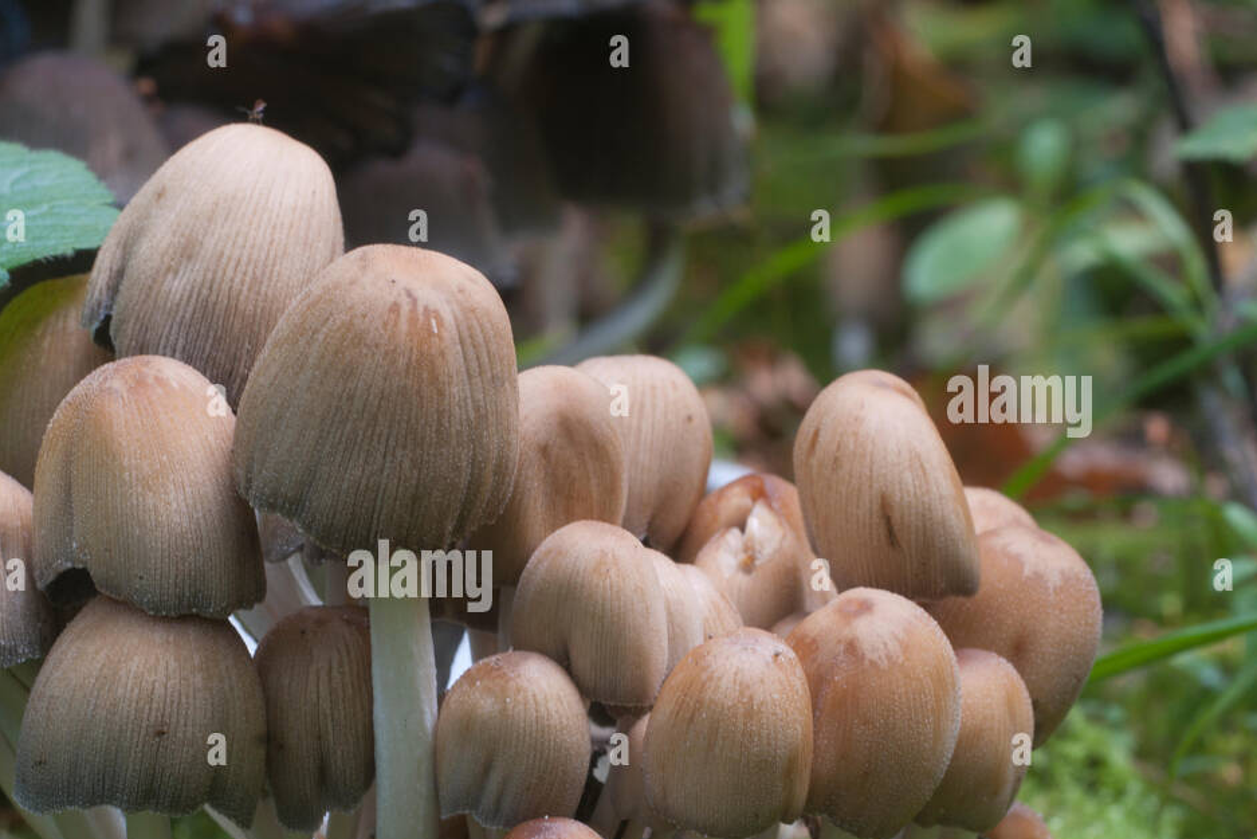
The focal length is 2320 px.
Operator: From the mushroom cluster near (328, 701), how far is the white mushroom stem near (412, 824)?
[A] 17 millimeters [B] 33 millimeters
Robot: [A] 17 millimeters
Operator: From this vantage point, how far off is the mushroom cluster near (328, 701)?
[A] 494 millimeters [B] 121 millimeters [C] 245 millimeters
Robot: [C] 245 millimeters
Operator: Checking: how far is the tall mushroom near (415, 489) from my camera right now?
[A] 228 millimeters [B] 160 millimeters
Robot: [A] 228 millimeters
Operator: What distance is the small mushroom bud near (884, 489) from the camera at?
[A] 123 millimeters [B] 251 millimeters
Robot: [B] 251 millimeters
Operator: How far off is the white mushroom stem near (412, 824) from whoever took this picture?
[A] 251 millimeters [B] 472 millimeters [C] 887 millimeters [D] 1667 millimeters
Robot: [A] 251 millimeters
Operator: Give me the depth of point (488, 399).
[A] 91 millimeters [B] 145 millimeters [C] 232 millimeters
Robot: [C] 232 millimeters
